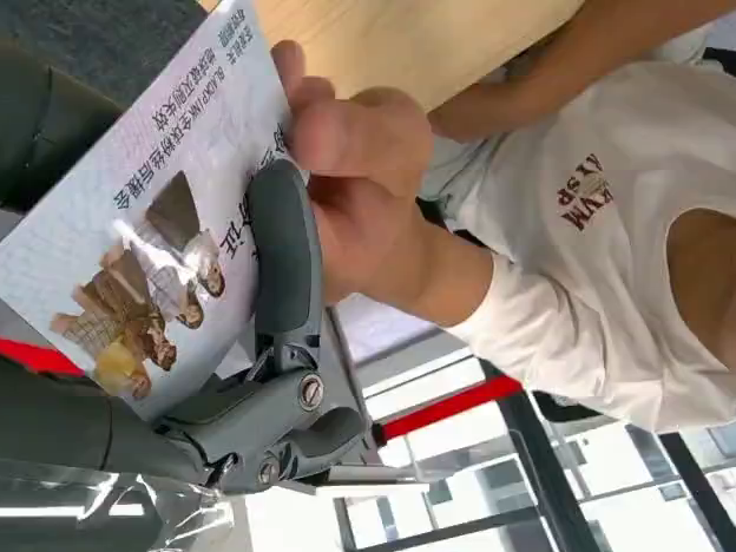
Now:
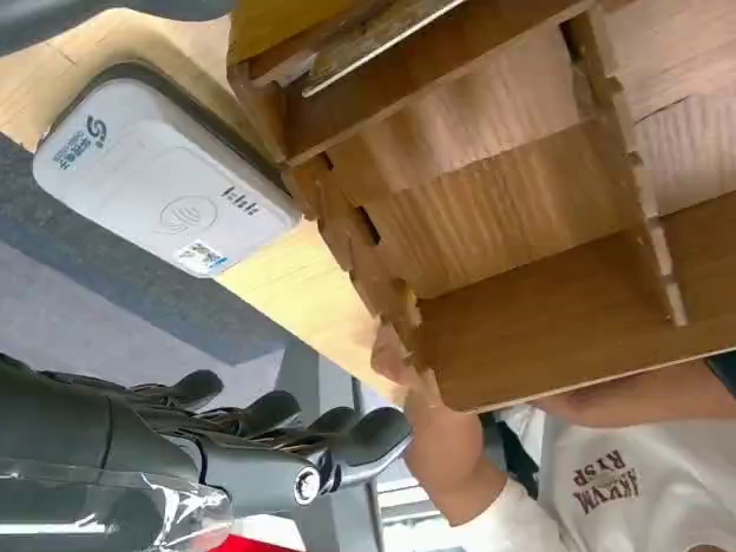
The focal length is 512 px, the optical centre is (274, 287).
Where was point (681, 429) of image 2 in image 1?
[654, 109]
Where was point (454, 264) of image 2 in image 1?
out of view
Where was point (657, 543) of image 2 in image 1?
[642, 230]
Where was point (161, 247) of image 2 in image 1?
out of view
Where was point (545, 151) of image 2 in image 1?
out of view
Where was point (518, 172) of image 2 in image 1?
out of view
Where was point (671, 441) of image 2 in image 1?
[645, 126]
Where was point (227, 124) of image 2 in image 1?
out of view
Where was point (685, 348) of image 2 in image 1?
out of view
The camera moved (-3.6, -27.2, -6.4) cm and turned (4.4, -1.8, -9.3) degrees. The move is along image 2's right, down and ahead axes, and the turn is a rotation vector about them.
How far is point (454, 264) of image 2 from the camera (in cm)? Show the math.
Match in image 1: out of view, so can't triangulate
Depth ≈ 25.1 cm
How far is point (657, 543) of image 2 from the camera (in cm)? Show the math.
Match in image 1: (642, 230)
Lens distortion: small
Without the rotation = (642, 230) rotated by (-4.4, 1.8, 9.3) degrees = (668, 331)
Disparity in y = 331 - 543 = -212 px
Pixels from centre = 331 - 287 = 44 px
Depth = (focal length · move down - pixels from centre · move ahead) / disparity = (512 · (-27.2) - 44 · (-6.4)) / (-212) = (-13926.4 - (-281.6)) / (-212) = -13644.8 / (-212) = 64.4 cm
